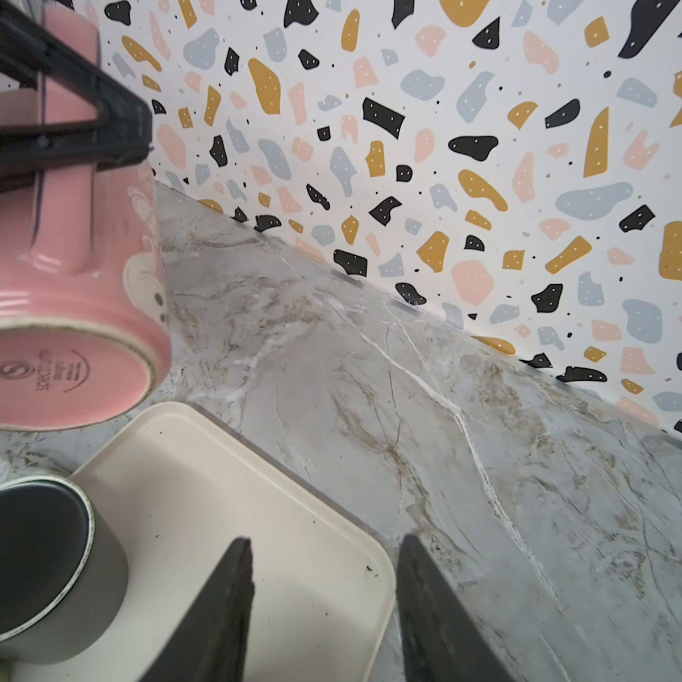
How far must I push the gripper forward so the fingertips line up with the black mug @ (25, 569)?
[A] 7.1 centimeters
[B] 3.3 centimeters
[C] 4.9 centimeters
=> [A]
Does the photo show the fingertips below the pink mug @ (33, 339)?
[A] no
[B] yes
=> [B]
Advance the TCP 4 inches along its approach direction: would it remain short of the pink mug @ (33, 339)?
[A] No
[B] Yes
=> [A]
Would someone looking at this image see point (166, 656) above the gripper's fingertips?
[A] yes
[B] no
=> [B]
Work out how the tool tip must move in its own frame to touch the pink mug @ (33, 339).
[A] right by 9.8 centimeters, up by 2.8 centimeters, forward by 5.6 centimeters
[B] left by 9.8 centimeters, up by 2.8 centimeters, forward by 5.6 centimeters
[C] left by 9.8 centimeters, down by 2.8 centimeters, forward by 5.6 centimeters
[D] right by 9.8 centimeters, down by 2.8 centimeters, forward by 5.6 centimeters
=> [B]
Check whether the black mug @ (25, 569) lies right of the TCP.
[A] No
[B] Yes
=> [A]
